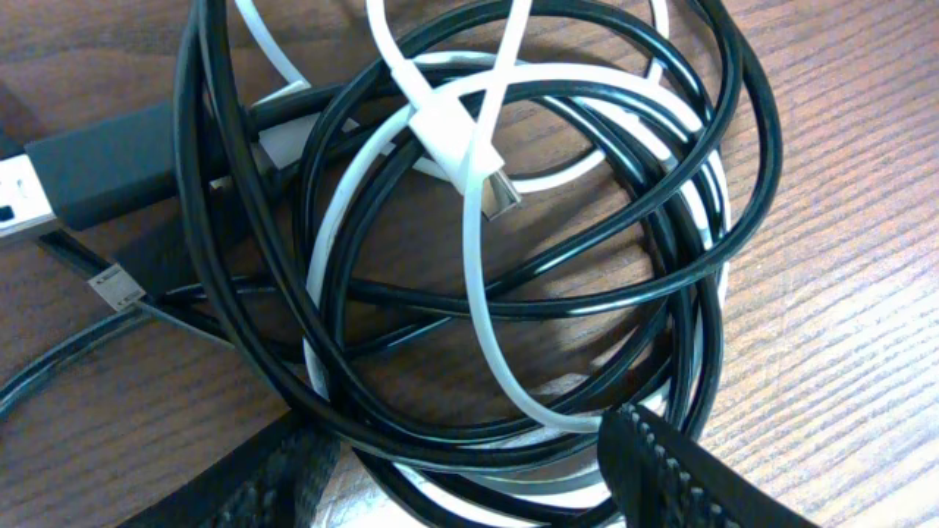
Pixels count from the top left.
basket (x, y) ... Not in frame
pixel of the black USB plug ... (101, 167)
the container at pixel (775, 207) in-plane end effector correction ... Can't see any container
